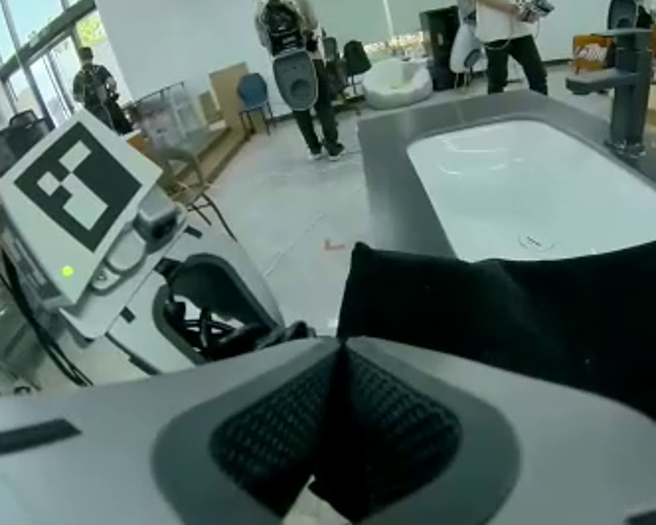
Camera-to-spot at <200, 283> range? (in m) Tell me briefly.
Answer: About 0.24 m from the camera.
How much distance lies between the spot at <200, 283> and the spot at <232, 18>, point to point? (in m) Tell me briefly.
Answer: It's about 4.77 m.
How much distance separates the camera from the spot at <95, 312>? (in m) Tell me briefly.
Answer: Roughly 0.15 m.
Of the two, the spot at <415, 42> and the spot at <230, 273>, which one is farther back? Tell me briefly.
Answer: Farther: the spot at <415, 42>
How far does the spot at <232, 18> lie from the point of view of this shot? (in m) Tell me briefly.
Answer: Maybe 3.28 m.
Guess how far the spot at <346, 6> is from the lens. (in m) Tell me briefly.
Answer: The spot at <346, 6> sits about 3.22 m away.
Quick one: depth of the spot at <155, 18>? (in m) Tell me briefly.
Answer: 3.17 m from the camera.
Find the distance between the spot at <415, 42> and the spot at <230, 273>. (in m) Tell me briefly.
Answer: Looks like 4.73 m.
